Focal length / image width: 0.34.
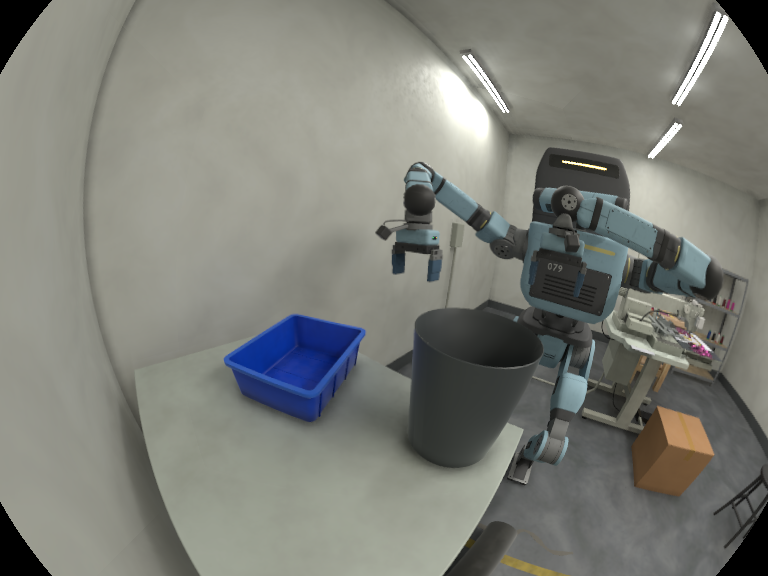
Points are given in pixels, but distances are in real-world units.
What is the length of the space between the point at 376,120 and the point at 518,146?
2.975 metres

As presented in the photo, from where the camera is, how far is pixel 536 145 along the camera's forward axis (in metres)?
2.968

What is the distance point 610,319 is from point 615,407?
799 mm

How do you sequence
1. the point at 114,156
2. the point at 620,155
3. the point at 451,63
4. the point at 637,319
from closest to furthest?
1. the point at 114,156
2. the point at 637,319
3. the point at 451,63
4. the point at 620,155

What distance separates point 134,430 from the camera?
54.9 centimetres

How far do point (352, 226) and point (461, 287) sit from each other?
1.806 metres

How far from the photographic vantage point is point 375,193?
142.1 centimetres

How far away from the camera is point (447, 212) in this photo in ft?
7.033

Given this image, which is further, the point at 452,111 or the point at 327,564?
the point at 452,111

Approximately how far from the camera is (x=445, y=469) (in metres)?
0.465

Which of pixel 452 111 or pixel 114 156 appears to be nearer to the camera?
pixel 114 156

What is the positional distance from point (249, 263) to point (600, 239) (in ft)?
4.229

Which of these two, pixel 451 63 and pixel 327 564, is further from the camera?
pixel 451 63

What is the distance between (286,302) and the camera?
1151 mm

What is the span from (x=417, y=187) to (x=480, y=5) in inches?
63.59

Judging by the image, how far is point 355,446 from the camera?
0.518 m

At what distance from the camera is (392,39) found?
1128 mm

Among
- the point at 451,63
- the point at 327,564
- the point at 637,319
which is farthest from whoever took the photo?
the point at 451,63

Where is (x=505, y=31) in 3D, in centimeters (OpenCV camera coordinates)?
(83.3, -175.9, 106.2)

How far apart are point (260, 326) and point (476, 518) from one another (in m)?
1.052

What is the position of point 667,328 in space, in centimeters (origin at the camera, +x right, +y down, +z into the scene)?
(219.3, 31.3, 118.1)

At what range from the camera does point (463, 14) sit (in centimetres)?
99.7

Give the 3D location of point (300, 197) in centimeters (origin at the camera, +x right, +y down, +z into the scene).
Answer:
(-36.2, -39.3, 106.6)
